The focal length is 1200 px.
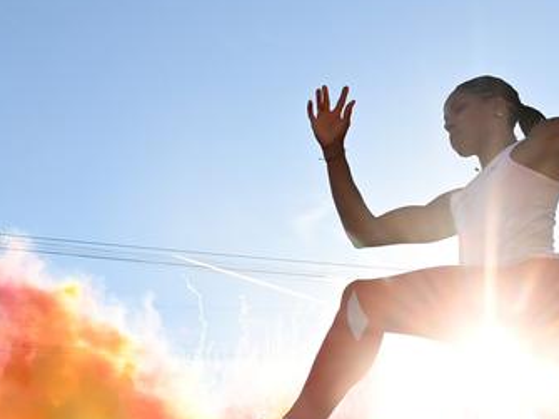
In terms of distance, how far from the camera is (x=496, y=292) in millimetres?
3639

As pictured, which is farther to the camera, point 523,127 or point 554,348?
point 523,127

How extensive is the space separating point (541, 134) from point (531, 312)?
2.04ft

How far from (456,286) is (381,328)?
269 mm

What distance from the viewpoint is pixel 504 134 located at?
13.6 ft

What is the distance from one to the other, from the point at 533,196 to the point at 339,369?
0.84 meters

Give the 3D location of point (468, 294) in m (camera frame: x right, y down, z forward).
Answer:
(0.58, 0.26, 3.65)

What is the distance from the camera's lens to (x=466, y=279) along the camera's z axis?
3675 millimetres

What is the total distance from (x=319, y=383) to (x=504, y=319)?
615 mm

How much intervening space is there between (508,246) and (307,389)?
780 millimetres

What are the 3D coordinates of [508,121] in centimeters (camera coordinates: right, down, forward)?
(79, -31, 417)

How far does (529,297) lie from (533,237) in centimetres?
26

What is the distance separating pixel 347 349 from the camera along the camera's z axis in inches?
148

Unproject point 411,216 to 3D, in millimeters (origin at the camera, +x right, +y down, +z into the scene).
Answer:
(470, 24, 4276)

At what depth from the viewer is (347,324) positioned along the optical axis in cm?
376

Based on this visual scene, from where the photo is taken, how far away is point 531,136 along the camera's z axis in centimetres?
390

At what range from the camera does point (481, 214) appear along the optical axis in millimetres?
3941

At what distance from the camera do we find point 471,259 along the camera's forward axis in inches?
153

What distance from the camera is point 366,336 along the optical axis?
3736 mm
